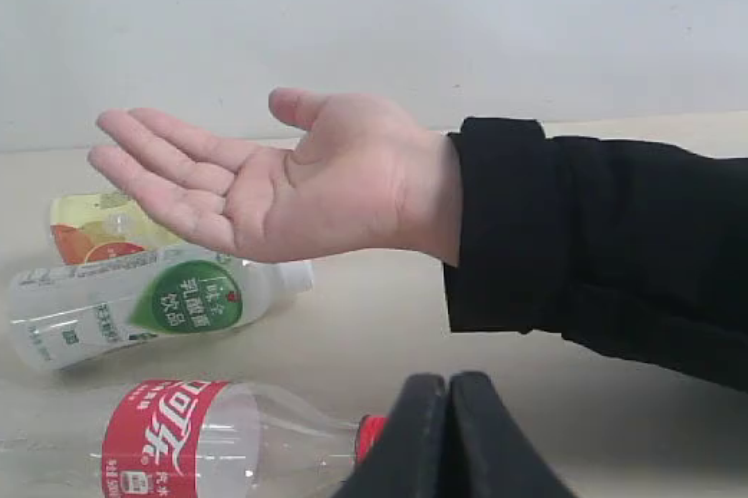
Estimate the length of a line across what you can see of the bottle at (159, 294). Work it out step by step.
Real span ≈ 5.3 cm
Edge pixels: (152, 252), (166, 335)
Span in pixels = √((166 − 152)² + (335 − 252)²) = 84 px
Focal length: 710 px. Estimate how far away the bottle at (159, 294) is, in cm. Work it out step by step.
Distance from the camera = focal length × real span ÷ span in pixels = 710 × 5.3 ÷ 84 = 44.8 cm
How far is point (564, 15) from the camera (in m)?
0.621
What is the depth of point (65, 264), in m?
0.499
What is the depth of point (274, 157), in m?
0.358
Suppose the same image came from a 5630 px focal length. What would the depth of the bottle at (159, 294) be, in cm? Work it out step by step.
Distance from the camera = focal length × real span ÷ span in pixels = 5630 × 5.3 ÷ 84 = 355.2 cm
